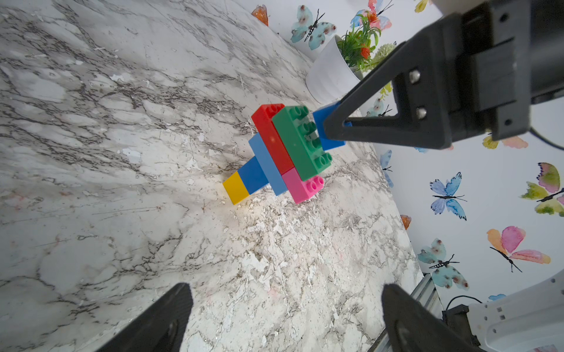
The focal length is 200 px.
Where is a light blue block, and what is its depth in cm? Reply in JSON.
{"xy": [267, 164], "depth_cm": 19.0}
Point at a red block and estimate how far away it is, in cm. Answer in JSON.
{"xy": [263, 115], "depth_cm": 16.8}
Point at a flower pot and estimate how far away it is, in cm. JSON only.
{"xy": [332, 78], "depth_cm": 49.4}
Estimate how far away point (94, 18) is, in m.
0.226
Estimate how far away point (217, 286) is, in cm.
21.4
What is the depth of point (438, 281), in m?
0.650
